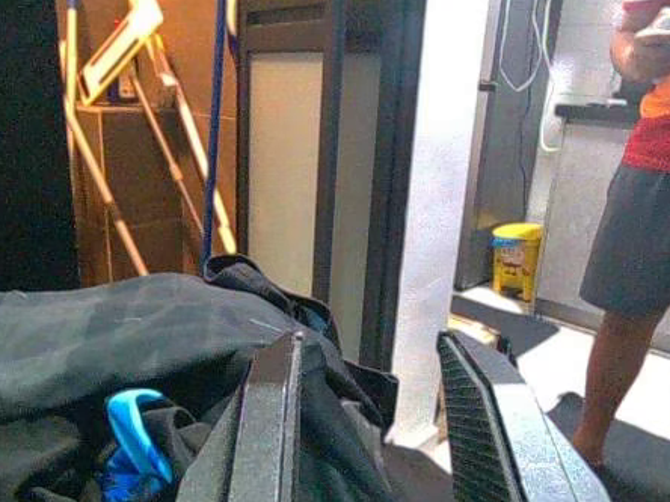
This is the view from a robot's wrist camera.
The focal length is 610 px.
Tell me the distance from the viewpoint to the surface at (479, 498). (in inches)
Estimated at 3.3 inches.
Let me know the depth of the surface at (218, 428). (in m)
0.082 metres.
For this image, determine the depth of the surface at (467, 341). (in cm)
The depth is 10.4 centimetres.
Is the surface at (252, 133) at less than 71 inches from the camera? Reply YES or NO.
YES
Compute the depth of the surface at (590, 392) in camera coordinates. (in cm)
About 135.2 centimetres from the camera.
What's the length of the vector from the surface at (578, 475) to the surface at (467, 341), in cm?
It's about 3.2 centimetres.
